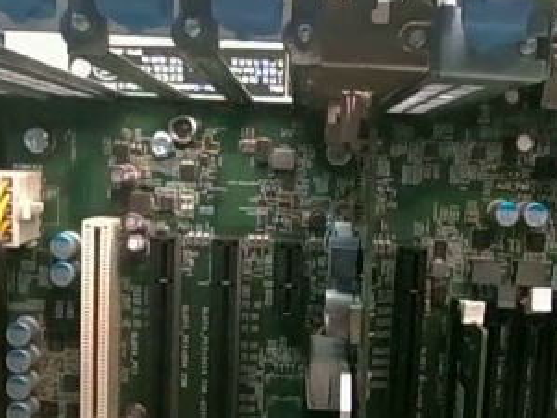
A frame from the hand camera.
range to the surface at (x=41, y=335) (millimetres) = 248
Euclidean the surface at (x=324, y=250)–the surface at (x=41, y=335) (millimetres) = 100
the surface at (x=19, y=128) depth estimate (millimetres) = 245
camera depth of the surface at (x=513, y=389) (millimetres) = 242
depth to the surface at (x=202, y=344) (millimetres) = 247
